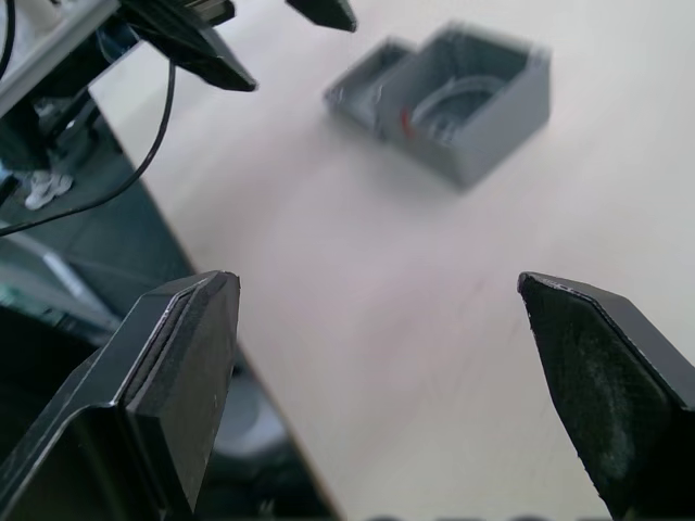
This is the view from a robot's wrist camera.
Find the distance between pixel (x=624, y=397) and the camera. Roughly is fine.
It's roughly 7 centimetres from the lens.

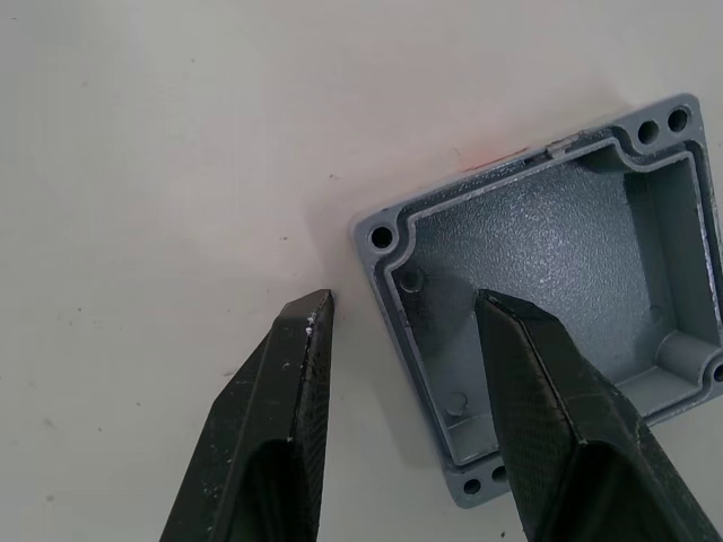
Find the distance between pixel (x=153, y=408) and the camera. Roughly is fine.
It's roughly 10 centimetres from the lens.

